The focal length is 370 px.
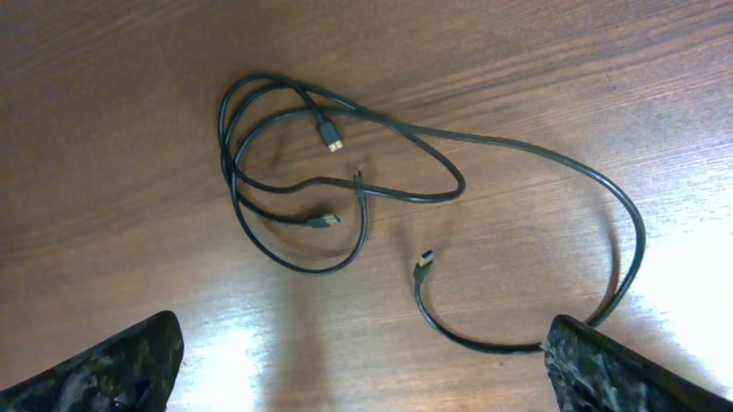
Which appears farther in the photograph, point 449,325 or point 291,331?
point 291,331

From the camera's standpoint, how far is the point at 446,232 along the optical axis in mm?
334

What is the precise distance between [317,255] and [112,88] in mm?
273

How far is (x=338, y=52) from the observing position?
0.316 metres

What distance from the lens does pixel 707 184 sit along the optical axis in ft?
0.907

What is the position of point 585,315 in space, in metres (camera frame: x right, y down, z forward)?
(0.195, 0.097, 0.323)

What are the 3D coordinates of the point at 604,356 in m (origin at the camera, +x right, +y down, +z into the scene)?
(0.048, 0.030, 0.073)

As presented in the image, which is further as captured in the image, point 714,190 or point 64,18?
point 64,18

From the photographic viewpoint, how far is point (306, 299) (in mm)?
388

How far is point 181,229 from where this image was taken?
403 mm

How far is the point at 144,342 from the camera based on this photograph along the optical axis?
0.080 metres

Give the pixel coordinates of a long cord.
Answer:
(640, 235)

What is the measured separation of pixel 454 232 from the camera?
33.2cm

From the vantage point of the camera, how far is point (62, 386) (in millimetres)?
61

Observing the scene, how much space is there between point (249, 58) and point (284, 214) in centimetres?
14.8

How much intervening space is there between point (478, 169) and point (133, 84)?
34.7 centimetres

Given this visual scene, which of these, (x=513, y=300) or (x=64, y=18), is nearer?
(x=513, y=300)

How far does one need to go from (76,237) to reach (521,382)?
524 mm
